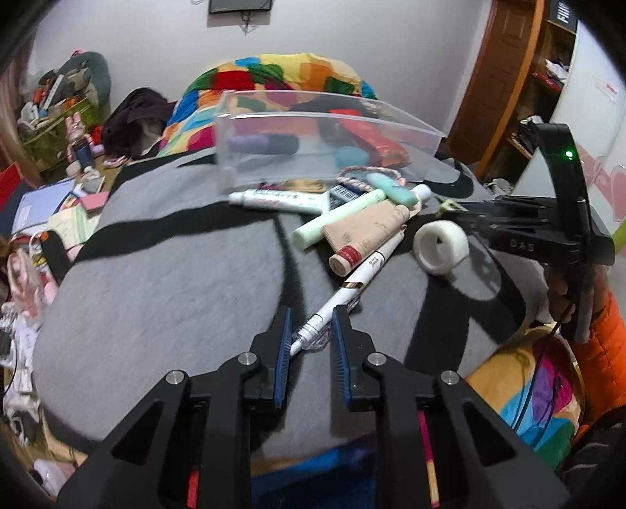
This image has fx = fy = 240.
[request] I'd like the distance from the camera to point <382, 67>.
[reply] Approximately 1474 mm
[request] I'd like the distance from the camera to point <254, 89>.
[reply] Approximately 667 mm
[request] Tell me the distance from the viewpoint to point <110, 248>.
[reply] Approximately 145 mm
[request] Does point <291, 117> sit beyond the 120 mm mark from the camera?
[reply] Yep
[request] Can you tell how far point <149, 364> is from the camera?
[reply] Approximately 97 mm
[request] How far apart, point to point, are point <485, 166> and point <110, 248>?
[reply] Approximately 1714 mm
[request] does point <485, 166> sit closer to the lens than point <231, 249> does
[reply] Nope
[request] Please estimate how far point <231, 249> lies from point <149, 364>.
[reply] Approximately 97 mm
